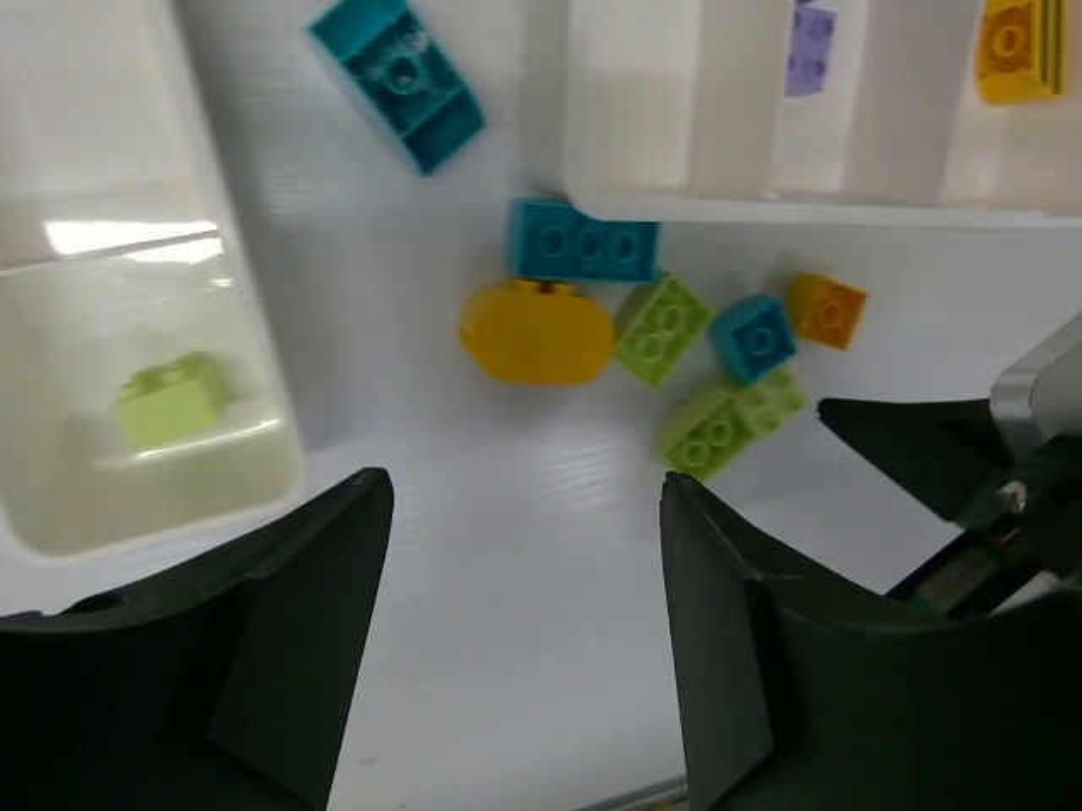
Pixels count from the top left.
Question: If a hook dragged the purple brick at x=810, y=46 horizontally until it lined up with the picture's centre, would it move left or right?
Answer: left

Question: To crop this photo so the lime brick at x=171, y=402 is cut out but the purple brick at x=810, y=46 stays in, which side should be trimmed: left or right?
Answer: left

Question: For the lime brick at x=171, y=402 to be kept by the crop, which half of the frame should be trimmed off, right or left?
Answer: right

